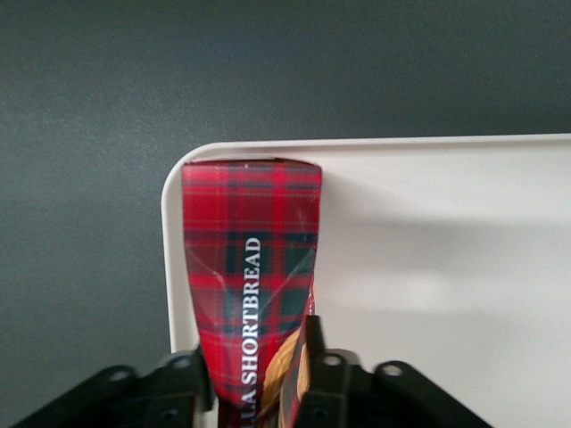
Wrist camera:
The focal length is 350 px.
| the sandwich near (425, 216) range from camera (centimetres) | Not in the image. |
